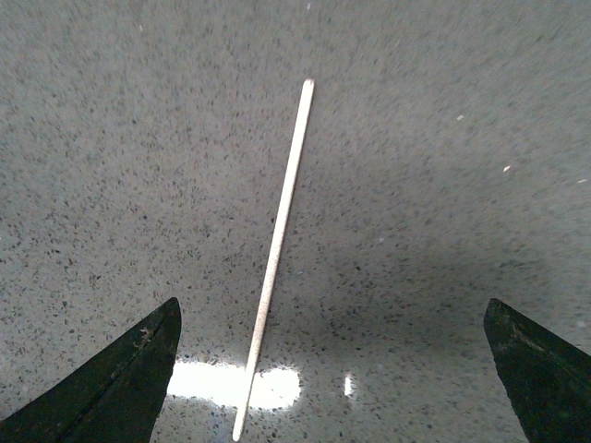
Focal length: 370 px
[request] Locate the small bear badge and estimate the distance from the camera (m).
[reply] Not in this picture
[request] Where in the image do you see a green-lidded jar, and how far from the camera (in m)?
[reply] Green-lidded jar not visible
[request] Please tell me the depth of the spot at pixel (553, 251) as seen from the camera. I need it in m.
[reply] 0.22
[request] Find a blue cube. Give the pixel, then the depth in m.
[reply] Not found
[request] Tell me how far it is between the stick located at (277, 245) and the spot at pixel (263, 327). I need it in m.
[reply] 0.05
